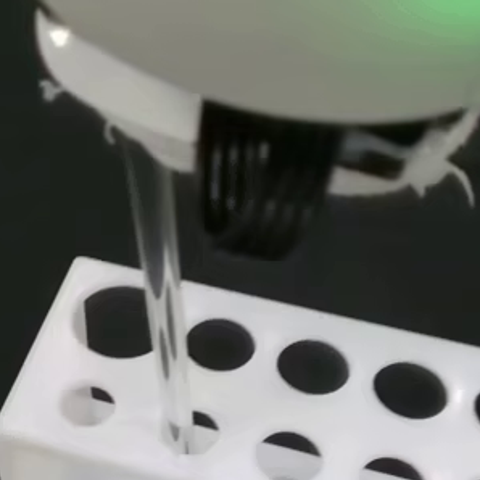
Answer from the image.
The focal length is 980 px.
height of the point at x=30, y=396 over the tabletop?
0.087 metres
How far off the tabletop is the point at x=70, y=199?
0.000 metres
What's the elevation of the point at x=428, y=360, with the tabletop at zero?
0.088 metres
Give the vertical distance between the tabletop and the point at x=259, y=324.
0.087 metres
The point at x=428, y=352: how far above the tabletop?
0.088 metres
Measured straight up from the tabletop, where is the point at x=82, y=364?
0.087 metres
